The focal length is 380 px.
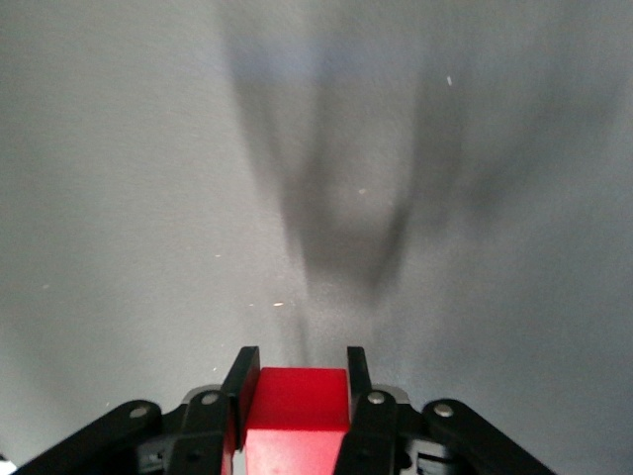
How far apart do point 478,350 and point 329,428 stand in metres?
0.111

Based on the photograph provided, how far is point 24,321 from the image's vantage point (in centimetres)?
23.6

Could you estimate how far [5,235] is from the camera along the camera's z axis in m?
0.199

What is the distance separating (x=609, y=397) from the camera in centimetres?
20.0

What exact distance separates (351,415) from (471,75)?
121 mm

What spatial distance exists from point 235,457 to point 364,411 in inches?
5.72

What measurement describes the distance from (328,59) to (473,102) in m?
0.053

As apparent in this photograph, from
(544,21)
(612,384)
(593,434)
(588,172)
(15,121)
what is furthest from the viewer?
(593,434)

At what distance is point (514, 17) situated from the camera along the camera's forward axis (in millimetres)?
120

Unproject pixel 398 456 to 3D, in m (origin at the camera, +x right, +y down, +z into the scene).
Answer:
(0.022, 0.059, 0.104)

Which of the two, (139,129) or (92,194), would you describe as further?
(92,194)

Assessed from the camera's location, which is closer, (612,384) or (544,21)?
(544,21)

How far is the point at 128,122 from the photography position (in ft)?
0.514

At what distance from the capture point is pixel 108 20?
0.449 feet

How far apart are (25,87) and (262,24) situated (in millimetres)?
104

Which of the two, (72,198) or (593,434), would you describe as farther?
(593,434)

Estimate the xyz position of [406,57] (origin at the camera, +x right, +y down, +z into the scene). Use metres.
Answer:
(0.030, -0.062, 0.130)

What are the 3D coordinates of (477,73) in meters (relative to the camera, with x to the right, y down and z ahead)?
(0.054, -0.056, 0.130)

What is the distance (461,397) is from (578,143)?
0.490ft

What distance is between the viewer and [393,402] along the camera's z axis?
0.114 metres

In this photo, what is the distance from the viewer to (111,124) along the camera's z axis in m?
0.158

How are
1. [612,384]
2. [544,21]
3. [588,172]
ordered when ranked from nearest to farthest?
[544,21], [588,172], [612,384]

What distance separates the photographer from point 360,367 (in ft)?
0.453
